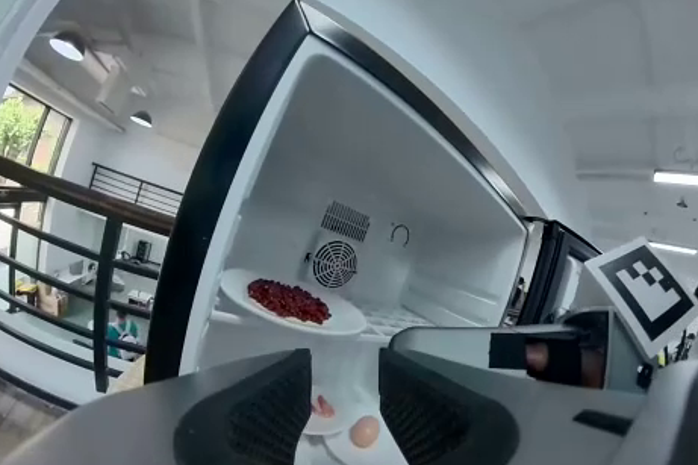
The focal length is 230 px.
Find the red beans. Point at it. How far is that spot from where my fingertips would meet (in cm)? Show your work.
Where the fingertips would meet: pixel (360, 340), depth ≈ 11.0 cm
Red beans: pixel (288, 299), depth ≈ 22.0 cm
Ahead = object depth − fingertip depth = 22.0 − 11.0 = 11.0 cm
Right of the fingertips ≈ -6.4 cm
Down from the fingertips ≈ 1.0 cm
Distance = √(ahead² + right² + down²) = √(11.0² + (-6.4)² + 1.0²) = 12.8 cm
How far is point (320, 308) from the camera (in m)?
0.230
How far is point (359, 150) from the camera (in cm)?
23.8
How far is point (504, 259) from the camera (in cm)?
31.3
